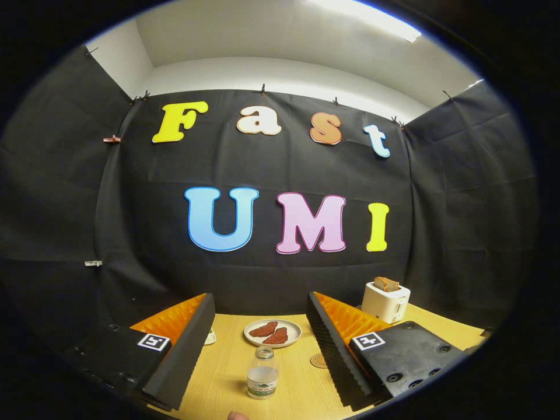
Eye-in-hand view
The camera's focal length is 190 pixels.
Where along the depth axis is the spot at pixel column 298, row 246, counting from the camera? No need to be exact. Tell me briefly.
The spot at pixel column 298, row 246 sits about 33 inches away.
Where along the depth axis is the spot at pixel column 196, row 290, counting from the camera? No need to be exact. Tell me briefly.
The spot at pixel column 196, row 290 sits about 28 inches away.
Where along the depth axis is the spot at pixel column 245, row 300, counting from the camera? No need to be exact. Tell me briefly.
The spot at pixel column 245, row 300 sits about 29 inches away.
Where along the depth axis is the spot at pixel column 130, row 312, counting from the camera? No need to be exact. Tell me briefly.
The spot at pixel column 130, row 312 sits about 23 inches away.
